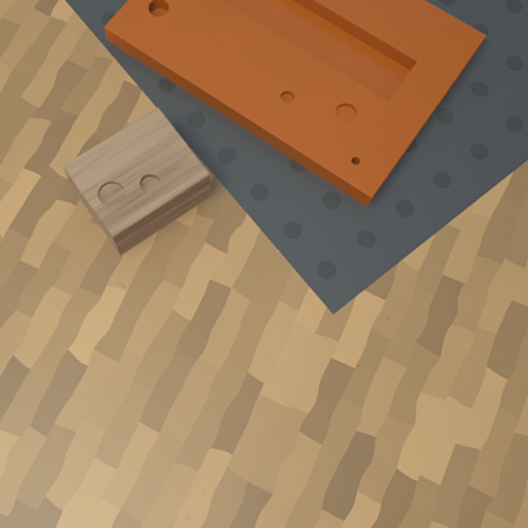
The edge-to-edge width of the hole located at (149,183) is 0.012 meters.
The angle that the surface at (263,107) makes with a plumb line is 90 degrees.
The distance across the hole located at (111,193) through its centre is 0.016 meters.
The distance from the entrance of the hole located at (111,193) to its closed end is 0.003 meters.
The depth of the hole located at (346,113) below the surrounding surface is 0.003 meters.
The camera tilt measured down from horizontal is 72 degrees.
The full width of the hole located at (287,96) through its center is 0.009 meters.
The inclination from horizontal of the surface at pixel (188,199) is 90 degrees.
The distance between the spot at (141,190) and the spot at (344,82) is 0.151 meters.
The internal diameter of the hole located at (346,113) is 0.014 meters.
